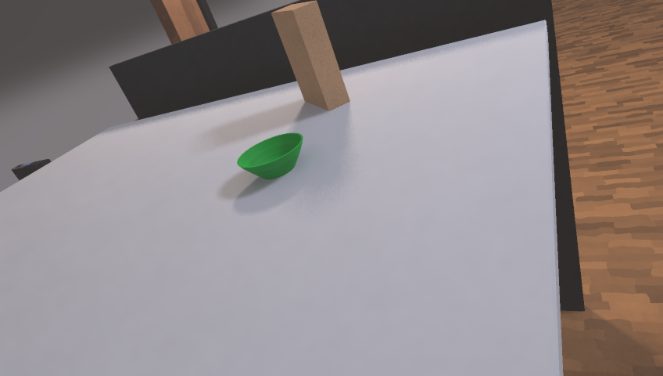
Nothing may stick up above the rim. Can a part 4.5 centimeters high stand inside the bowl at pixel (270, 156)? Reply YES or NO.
NO
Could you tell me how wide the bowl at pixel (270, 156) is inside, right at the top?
7.9 centimeters
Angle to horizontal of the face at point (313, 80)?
89°
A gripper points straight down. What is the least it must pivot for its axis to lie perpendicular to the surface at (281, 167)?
53°
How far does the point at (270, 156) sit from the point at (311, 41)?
18.8 centimeters
